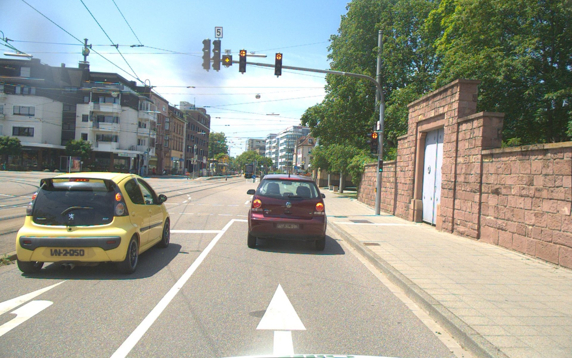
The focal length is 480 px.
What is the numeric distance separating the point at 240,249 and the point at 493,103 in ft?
47.5

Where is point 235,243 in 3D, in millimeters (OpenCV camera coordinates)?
(-1160, 1337, 10045)

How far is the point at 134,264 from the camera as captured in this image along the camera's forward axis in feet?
23.5

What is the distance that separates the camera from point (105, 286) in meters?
6.32

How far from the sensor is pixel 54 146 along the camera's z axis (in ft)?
224

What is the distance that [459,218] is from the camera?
1234 cm

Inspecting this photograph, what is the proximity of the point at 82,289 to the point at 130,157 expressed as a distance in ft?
243

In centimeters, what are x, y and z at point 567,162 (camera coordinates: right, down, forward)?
(458, -21, 795)

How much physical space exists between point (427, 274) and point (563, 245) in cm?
278

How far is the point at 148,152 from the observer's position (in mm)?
76064

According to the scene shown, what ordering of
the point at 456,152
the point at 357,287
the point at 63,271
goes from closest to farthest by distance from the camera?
the point at 357,287 → the point at 63,271 → the point at 456,152

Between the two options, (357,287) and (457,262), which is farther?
(457,262)

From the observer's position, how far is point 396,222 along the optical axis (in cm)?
1566

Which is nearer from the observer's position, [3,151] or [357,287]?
[357,287]

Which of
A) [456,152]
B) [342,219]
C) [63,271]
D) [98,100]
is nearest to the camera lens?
[63,271]

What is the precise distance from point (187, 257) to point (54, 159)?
7263 centimetres

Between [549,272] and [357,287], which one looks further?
[549,272]

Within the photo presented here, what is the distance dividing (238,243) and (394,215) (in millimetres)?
9768

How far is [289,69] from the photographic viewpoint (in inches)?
746

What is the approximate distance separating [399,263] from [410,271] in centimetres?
68

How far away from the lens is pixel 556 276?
6.99m

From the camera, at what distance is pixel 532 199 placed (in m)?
9.00

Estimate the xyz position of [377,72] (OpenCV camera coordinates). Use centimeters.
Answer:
(521, -592, 2893)
